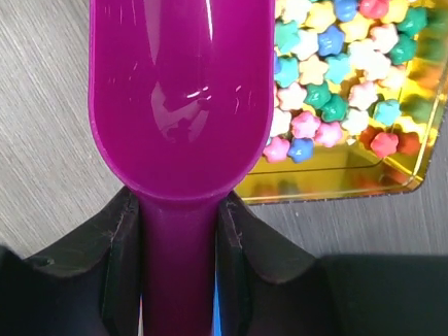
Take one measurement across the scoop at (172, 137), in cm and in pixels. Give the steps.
Real span ≈ 5.2 cm
Opposite edges: (95, 137), (266, 139)
Span in pixels = √((266 - 95)² + (139 - 137)²) = 171 px
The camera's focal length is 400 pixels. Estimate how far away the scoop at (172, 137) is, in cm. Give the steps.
Depth = focal length × real span / span in pixels = 400 × 5.2 / 171 = 12.2 cm
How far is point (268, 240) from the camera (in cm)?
8.6
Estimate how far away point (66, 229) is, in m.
0.329
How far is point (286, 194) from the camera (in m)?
0.307
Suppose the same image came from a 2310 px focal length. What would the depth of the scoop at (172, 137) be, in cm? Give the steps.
Depth = focal length × real span / span in pixels = 2310 × 5.2 / 171 = 70.2 cm
